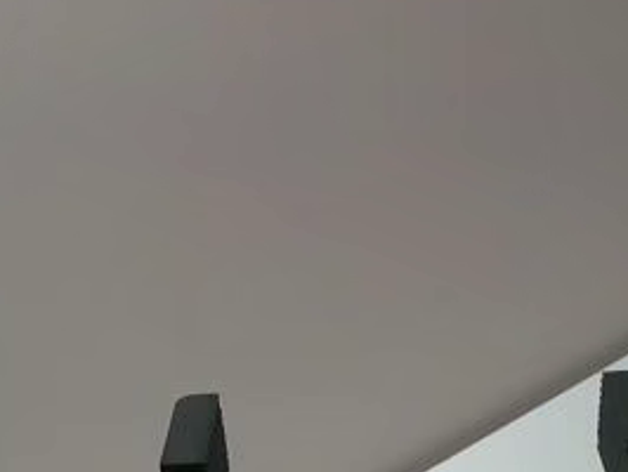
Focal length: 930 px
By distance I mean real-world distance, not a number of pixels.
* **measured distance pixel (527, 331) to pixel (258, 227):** 15.3 cm
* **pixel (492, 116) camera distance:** 42.6 cm
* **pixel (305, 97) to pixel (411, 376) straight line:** 14.3 cm
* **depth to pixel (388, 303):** 43.1 cm
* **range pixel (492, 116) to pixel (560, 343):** 12.5 cm
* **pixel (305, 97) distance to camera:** 39.0 cm
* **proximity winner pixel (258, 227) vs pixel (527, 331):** Pixel (258, 227)
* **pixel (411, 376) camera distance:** 44.5 cm
